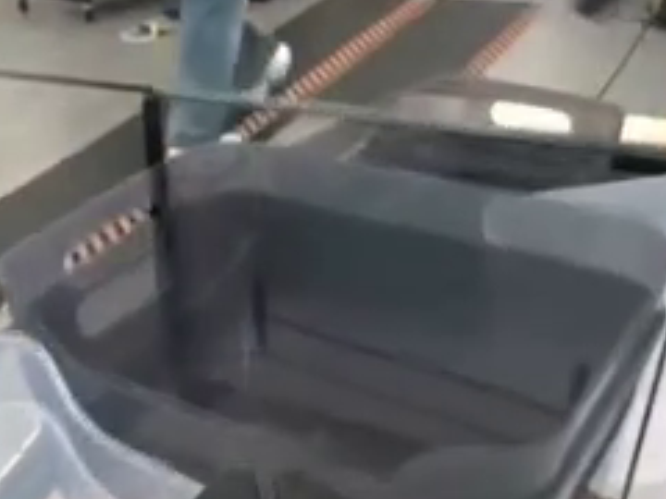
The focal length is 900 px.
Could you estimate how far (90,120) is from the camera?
10.026 feet

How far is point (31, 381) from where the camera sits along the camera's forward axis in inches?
11.30

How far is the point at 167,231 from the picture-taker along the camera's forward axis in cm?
38.4

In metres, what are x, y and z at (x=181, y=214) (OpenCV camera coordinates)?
(-0.066, -0.015, 0.388)

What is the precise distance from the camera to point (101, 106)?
318.2cm

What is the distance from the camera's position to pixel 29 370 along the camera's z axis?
28.6cm

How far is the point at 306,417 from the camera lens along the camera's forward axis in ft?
1.39

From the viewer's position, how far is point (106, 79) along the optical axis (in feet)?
11.19

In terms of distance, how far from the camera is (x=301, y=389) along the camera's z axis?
43.6 cm

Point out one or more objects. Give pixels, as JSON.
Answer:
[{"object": "dark grey basket", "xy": [367, 342]}]
